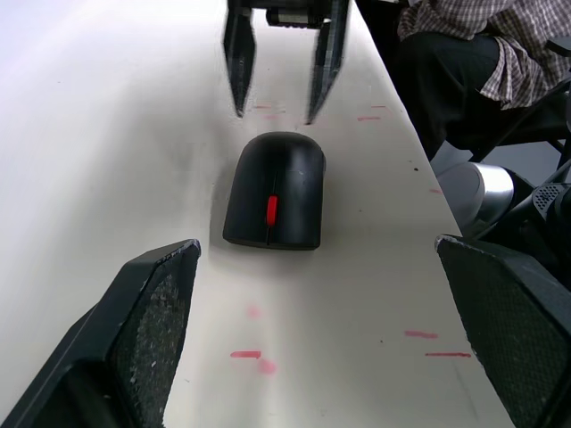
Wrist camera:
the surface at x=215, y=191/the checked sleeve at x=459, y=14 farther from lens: The checked sleeve at x=459, y=14
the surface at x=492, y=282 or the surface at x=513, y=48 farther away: The surface at x=513, y=48
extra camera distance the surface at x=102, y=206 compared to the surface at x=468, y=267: 6.1 in
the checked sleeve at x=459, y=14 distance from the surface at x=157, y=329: 36.2 in
